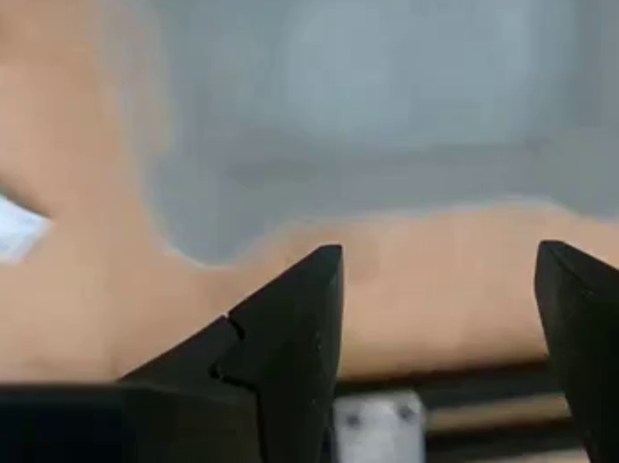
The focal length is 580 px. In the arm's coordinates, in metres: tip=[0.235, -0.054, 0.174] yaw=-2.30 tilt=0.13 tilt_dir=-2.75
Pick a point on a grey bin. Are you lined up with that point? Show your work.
Grey bin: at (405, 22)
Spot straight below the gripper: (361, 55)
Error right in the image ≈ 0.021 m
Error up in the image ≈ 0.014 m
Image right, in the arm's axes = (cos(yaw), sin(yaw)) = (cos(-2.30), sin(-2.30)) = (-0.666, -0.746)
Image up, in the arm's axes = (-sin(yaw), cos(yaw)) = (0.746, -0.666)
Move = error right · image right + error up · image up = 0.021 · (-0.666, -0.746) + 0.014 · (0.746, -0.666) = (-0.004, -0.025) m
Target = tip + move = (0.235, -0.054) + (-0.004, -0.025) = (0.231, -0.079) m
Length of the move = √((-0.004)² + (-0.025)²) = 0.025 m
Lined up (within 0.02 m)? 0.025 ≥ 0.02, so no
